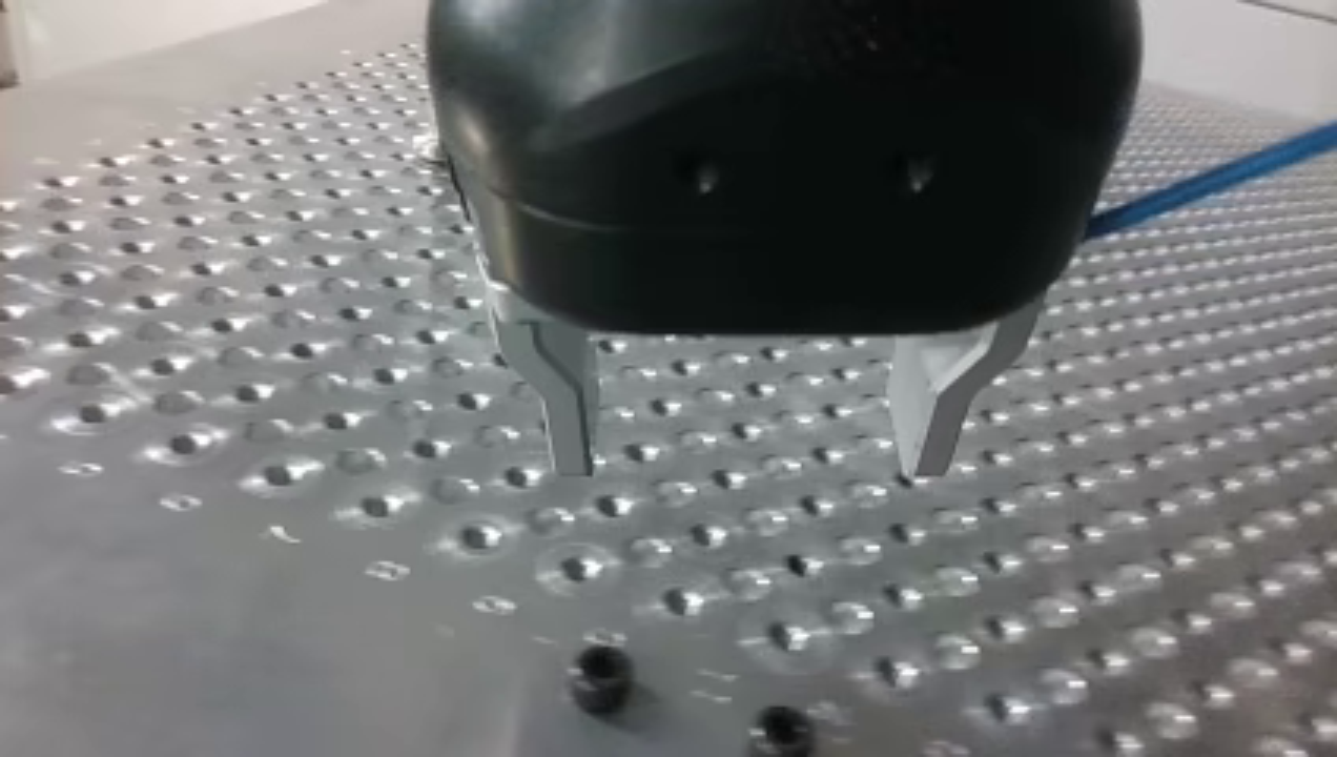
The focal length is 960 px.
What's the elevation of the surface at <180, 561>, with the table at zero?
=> 0.0 cm
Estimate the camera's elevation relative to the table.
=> 12.5 cm
